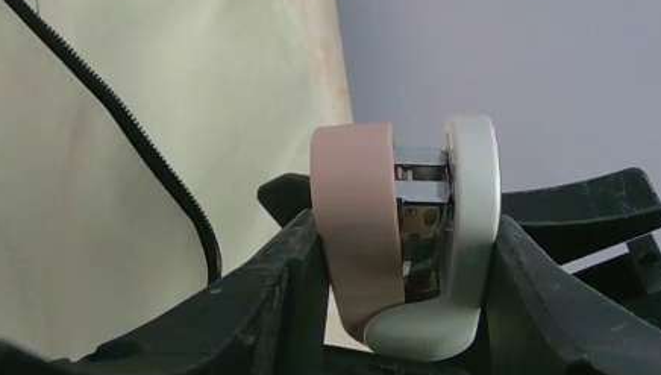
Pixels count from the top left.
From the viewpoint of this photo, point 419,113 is 84.8 cm away.
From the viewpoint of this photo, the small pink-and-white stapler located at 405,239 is 13.1 cm away.
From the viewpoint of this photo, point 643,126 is 73.0 cm away.
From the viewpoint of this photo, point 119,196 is 21.7 cm away.
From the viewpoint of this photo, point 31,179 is 20.4 cm away.
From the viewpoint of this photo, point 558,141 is 77.3 cm away.
